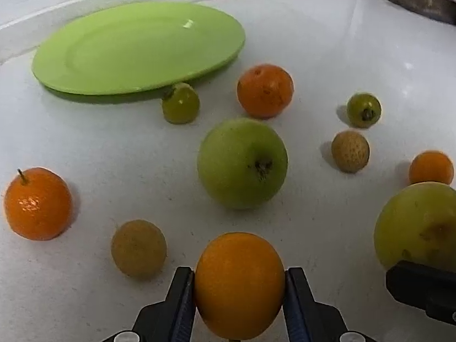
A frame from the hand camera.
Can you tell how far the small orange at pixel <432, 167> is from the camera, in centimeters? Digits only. 19.7
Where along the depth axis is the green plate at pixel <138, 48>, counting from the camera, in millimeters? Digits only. 319
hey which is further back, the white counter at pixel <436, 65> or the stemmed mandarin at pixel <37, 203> white counter
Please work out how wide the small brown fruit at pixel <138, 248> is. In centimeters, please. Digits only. 2.8
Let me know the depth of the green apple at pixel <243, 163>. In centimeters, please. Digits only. 16.7
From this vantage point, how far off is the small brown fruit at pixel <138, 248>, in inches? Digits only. 5.9
